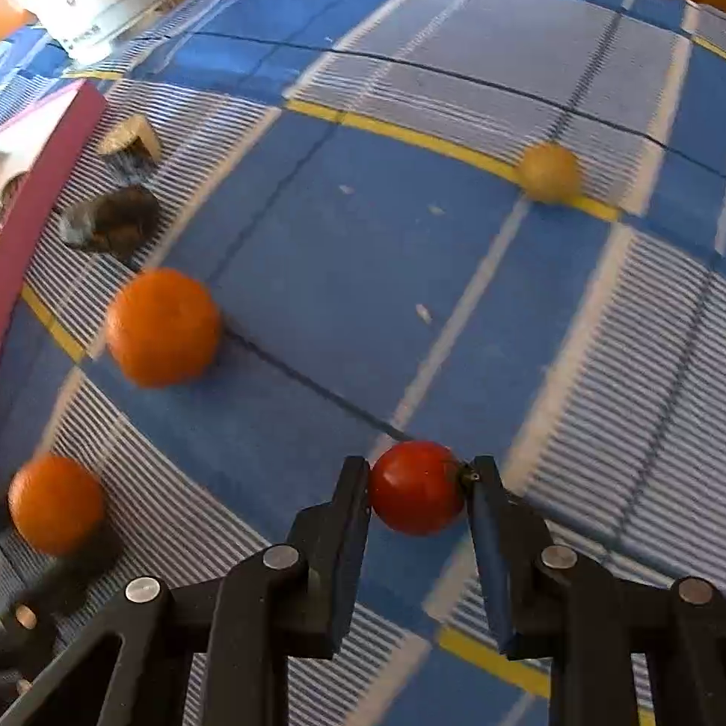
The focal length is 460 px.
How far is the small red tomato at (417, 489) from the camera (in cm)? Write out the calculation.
True size ≈ 2.5 cm
Edges: (417, 440), (417, 536)
Size in the image = 536 − 440 = 96 px
Depth = focal length × true size / size in the image = 460 × 2.5 / 96 = 12.0 cm
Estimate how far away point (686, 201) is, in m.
0.156
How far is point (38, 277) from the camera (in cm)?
18.8
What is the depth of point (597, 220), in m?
0.159
